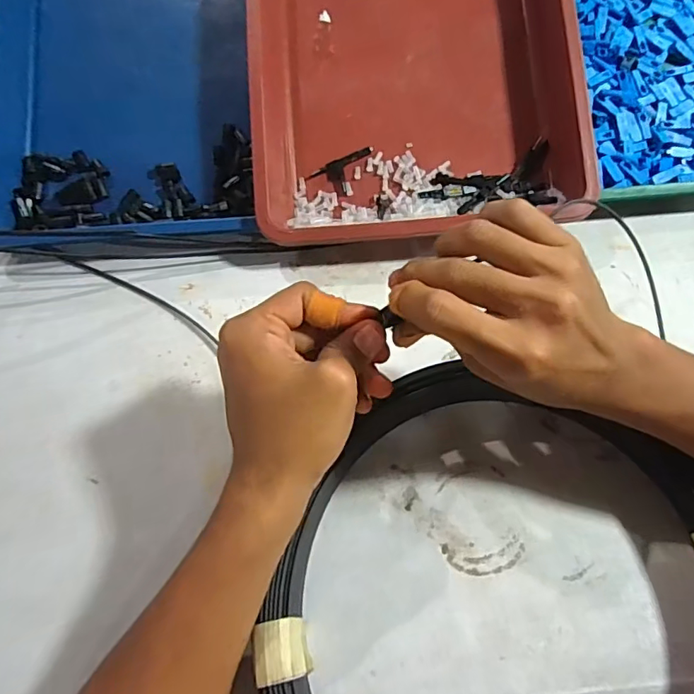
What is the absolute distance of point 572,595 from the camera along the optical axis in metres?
0.302

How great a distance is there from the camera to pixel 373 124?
434 mm

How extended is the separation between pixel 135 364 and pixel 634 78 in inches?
18.99

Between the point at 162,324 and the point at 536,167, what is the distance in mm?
335

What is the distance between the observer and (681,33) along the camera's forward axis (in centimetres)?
40.7

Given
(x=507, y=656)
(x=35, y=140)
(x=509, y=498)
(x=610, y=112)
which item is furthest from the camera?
(x=35, y=140)

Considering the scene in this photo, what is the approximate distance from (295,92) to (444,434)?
1.045ft

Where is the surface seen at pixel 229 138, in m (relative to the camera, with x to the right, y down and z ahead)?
(-0.102, -0.186, 0.438)

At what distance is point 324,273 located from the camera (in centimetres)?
41.6

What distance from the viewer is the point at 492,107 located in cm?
42.3

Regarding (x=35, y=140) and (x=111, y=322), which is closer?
(x=111, y=322)

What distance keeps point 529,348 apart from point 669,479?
171 millimetres

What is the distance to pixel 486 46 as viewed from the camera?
42.5cm

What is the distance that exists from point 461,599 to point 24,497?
283 millimetres

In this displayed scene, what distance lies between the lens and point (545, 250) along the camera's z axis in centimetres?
22.5

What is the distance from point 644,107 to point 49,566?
22.12 inches

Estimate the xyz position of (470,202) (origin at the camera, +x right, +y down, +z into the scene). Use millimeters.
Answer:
(105, -123, 411)

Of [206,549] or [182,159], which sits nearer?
[206,549]

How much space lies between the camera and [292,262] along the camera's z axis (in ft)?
1.382

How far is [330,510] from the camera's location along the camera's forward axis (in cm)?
33.8

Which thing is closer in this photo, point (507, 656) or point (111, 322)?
point (507, 656)

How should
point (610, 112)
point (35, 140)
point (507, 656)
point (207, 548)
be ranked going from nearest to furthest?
point (207, 548) → point (507, 656) → point (610, 112) → point (35, 140)

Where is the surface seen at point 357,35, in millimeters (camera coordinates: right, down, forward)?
(10, -288, 438)
